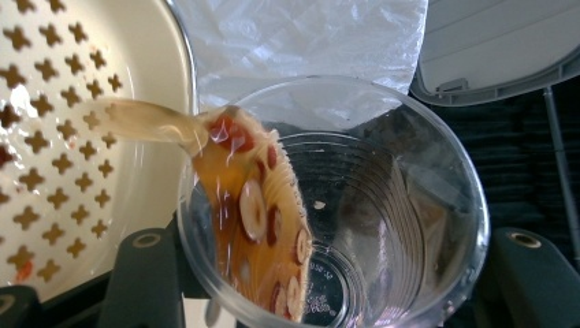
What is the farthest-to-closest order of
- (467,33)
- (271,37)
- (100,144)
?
(467,33) → (271,37) → (100,144)

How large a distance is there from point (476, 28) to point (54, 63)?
13.44 inches

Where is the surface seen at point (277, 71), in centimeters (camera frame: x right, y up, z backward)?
(-0.9, 6.5, -21.0)

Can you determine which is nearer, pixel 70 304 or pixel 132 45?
pixel 70 304

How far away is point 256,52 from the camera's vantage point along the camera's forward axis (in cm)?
20.2

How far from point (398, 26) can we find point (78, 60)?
0.166 meters

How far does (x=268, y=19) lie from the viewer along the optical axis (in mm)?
189

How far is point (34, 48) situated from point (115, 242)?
79 millimetres

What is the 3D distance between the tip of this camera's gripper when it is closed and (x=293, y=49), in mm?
122

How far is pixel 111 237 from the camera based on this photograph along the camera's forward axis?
0.416 ft

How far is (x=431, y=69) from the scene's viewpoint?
0.322 m

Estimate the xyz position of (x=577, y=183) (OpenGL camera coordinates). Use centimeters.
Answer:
(82.0, -5.8, -84.1)

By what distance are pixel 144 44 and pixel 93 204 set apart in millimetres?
71

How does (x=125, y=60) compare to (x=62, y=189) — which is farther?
(x=125, y=60)

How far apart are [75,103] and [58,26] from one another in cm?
2.7

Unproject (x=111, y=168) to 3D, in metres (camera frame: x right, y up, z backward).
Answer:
(-0.077, -0.002, -0.127)

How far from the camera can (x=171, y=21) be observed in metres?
0.128

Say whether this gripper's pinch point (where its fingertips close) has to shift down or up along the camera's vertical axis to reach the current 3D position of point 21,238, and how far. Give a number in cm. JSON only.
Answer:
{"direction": "down", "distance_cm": 1.7}

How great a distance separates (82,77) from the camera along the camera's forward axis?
4.48 inches

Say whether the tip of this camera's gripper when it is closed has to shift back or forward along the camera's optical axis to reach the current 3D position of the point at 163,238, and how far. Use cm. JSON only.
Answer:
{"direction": "back", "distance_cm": 4.2}

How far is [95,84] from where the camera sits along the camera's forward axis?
0.390ft

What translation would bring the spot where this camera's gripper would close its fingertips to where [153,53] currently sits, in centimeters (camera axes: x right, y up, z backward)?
(-6.9, 5.6, -2.0)

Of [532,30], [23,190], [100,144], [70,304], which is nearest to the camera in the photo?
[70,304]

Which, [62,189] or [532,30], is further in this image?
[532,30]

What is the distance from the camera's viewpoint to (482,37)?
0.286m

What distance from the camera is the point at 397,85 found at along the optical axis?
23.0 cm
